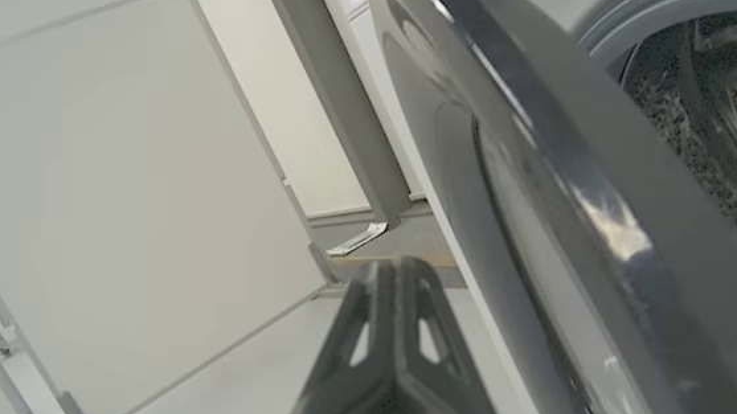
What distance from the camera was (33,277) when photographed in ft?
5.264

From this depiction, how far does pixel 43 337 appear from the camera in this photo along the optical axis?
1.636 meters

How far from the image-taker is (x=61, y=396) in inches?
65.30

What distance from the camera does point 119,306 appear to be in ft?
5.696

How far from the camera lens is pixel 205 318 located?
6.065 ft

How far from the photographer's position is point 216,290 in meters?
1.857
